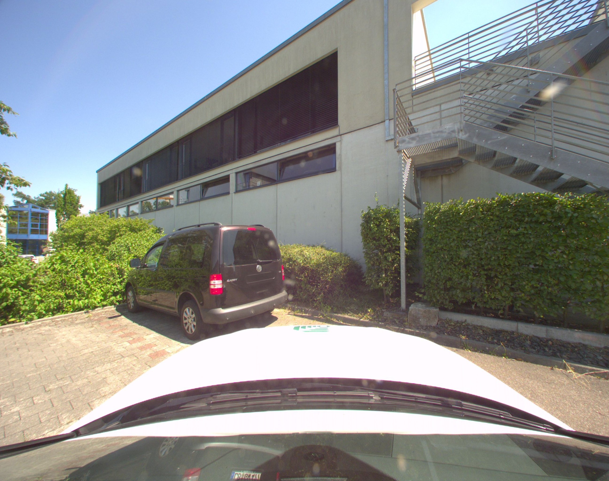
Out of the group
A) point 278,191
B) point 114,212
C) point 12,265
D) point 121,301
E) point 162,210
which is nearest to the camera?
point 12,265

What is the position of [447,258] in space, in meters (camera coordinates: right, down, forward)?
(2.31, 0.31, 3.80)

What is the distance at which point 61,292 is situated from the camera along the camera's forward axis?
16.5 feet

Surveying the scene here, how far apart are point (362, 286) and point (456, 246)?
2.38 metres

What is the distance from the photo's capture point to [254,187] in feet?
33.0

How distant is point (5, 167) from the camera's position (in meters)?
6.61

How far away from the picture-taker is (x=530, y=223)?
127 inches

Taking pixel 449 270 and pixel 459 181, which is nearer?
pixel 449 270

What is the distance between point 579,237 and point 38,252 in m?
57.8

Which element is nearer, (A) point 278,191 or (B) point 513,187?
(B) point 513,187

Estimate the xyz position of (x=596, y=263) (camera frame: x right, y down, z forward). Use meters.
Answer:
(3.62, 0.30, 2.87)

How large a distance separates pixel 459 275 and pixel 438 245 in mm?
621

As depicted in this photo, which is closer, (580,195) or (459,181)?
(580,195)

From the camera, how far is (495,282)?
3510 millimetres

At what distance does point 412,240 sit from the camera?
503cm

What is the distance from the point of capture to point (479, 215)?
3.53m

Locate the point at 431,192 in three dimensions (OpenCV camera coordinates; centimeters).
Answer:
(325, -122, 602)

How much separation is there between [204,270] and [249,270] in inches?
28.1

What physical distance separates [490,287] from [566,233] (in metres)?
1.17

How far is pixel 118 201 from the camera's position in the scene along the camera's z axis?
20.3m

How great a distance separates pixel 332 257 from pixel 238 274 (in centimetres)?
247

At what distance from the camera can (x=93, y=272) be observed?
558 centimetres

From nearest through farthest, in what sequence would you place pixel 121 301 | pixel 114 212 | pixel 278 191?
pixel 121 301 → pixel 278 191 → pixel 114 212
